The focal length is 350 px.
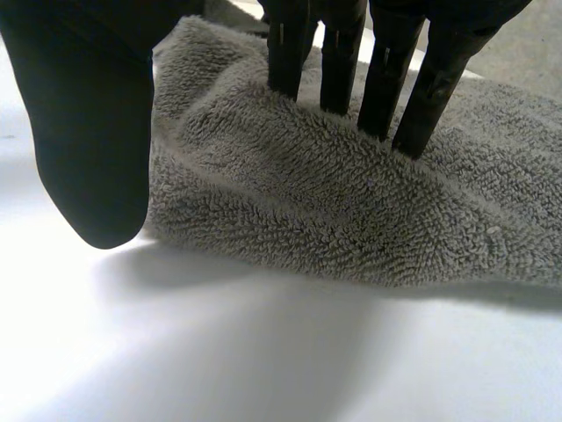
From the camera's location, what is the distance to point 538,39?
611 millimetres

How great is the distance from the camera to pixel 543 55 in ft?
2.005

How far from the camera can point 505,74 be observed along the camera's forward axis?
66.1 cm

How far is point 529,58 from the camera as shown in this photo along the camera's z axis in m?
0.628

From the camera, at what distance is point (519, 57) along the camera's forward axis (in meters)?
0.638

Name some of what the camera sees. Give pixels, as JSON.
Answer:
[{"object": "towel", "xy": [334, 202]}]
